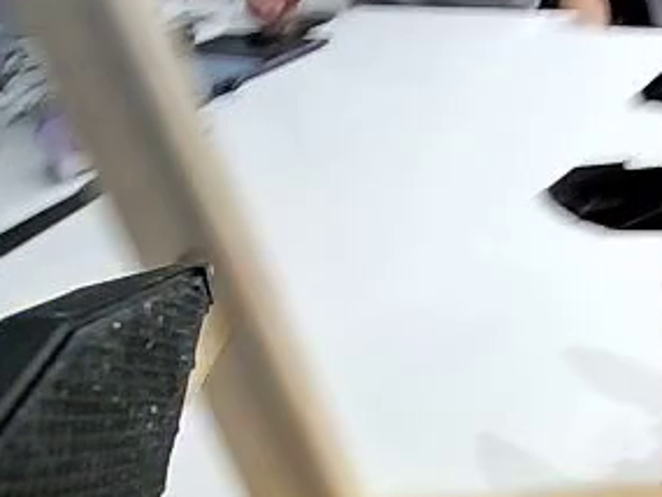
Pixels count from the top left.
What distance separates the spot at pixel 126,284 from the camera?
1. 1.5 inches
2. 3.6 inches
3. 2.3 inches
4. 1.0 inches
2. 3.6 inches
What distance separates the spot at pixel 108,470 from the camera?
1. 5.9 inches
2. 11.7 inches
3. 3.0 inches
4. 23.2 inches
3. 3.0 inches
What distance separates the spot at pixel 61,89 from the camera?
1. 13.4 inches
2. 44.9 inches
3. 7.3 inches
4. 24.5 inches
3. 7.3 inches
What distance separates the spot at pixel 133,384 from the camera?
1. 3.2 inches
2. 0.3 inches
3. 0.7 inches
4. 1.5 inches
1. 3.2 inches
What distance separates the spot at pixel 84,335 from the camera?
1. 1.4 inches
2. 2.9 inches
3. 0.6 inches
2. 2.9 inches
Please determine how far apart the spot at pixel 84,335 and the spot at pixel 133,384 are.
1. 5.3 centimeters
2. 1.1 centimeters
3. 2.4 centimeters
2. 1.1 centimeters
